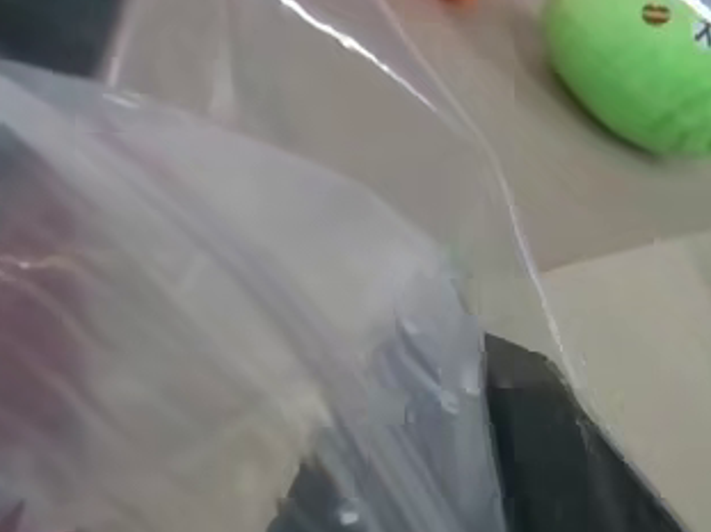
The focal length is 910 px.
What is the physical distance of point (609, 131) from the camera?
391mm

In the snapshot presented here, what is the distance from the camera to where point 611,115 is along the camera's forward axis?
37.7 cm

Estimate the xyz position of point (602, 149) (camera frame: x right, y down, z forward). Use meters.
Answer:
(0.103, -0.049, 0.380)

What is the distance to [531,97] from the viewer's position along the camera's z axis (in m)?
0.379

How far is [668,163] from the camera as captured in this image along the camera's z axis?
40.3 cm

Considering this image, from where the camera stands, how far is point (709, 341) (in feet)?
1.032

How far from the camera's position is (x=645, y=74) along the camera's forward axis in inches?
14.32

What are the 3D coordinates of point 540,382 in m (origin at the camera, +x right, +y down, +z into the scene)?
(0.016, 0.010, 0.077)

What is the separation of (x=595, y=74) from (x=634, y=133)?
30 mm

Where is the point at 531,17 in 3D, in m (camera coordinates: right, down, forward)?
(0.083, -0.117, 0.432)

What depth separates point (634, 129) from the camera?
0.376m

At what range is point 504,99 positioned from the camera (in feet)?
1.199

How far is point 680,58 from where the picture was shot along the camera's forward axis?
0.362m
